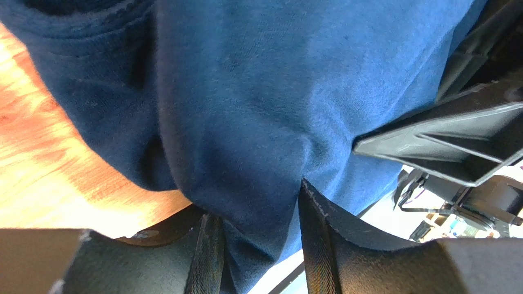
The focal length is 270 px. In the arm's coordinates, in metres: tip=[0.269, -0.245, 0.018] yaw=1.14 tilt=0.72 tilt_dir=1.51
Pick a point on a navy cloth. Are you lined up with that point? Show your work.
Navy cloth: at (220, 93)
Spot straight below the gripper: (263, 183)
Offset right in the picture ~ -0.023 m
Offset up in the picture ~ 0.061 m
Picture right, in the arm's axes = (cos(yaw), sin(yaw)) = (cos(1.14), sin(1.14)) = (0.418, 0.909)
Picture up, in the arm's axes = (-sin(yaw), cos(yaw)) = (-0.909, 0.418)
Move = offset right * picture right + offset up * picture up = -0.023 * (0.418, 0.909) + 0.061 * (-0.909, 0.418) = (-0.065, 0.005) m
Goal = tip + move = (0.269, -0.245) + (-0.065, 0.005) = (0.204, -0.240) m
Length of the move = sqrt((-0.065)**2 + 0.005**2) = 0.065 m
Lined up (within 0.02 m)? 0.065 >= 0.02, so no
